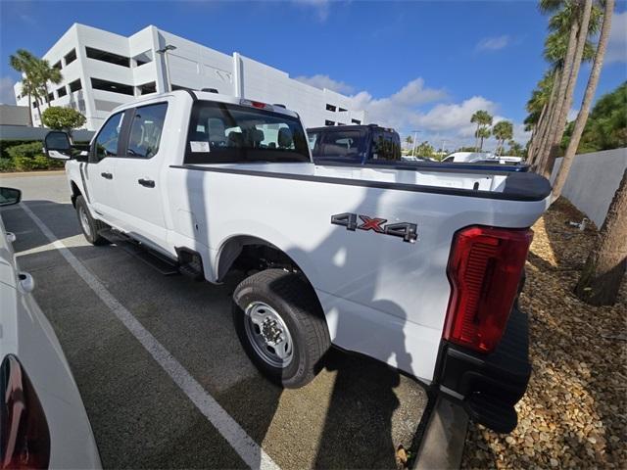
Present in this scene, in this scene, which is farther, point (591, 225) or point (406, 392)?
point (591, 225)

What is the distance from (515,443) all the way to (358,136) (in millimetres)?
6226

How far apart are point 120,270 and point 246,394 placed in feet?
9.91

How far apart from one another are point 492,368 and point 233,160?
9.11 feet

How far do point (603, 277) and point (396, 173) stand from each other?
2.74m

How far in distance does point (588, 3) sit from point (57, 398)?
53.8 ft

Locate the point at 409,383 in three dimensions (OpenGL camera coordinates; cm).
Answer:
(77, -118, -240)

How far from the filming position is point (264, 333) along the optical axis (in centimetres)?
233

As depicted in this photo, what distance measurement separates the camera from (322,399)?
7.27 ft

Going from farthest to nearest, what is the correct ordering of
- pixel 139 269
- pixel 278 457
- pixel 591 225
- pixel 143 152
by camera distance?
pixel 591 225, pixel 139 269, pixel 143 152, pixel 278 457

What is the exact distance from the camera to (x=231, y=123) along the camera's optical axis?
10.2ft

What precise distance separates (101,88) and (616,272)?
4605 centimetres

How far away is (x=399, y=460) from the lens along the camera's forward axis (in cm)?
181

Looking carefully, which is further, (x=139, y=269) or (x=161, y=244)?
(x=139, y=269)

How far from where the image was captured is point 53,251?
197 inches

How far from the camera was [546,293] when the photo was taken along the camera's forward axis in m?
3.90

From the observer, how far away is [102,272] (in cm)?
417

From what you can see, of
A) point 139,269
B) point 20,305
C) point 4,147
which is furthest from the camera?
point 4,147

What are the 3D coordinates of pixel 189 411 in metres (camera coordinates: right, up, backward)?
(-0.86, -1.22, -2.09)

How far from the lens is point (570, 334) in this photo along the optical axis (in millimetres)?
3072

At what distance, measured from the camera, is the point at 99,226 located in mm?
4723

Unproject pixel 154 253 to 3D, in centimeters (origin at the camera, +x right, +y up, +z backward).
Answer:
(-179, -20, -340)

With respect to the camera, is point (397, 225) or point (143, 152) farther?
point (143, 152)
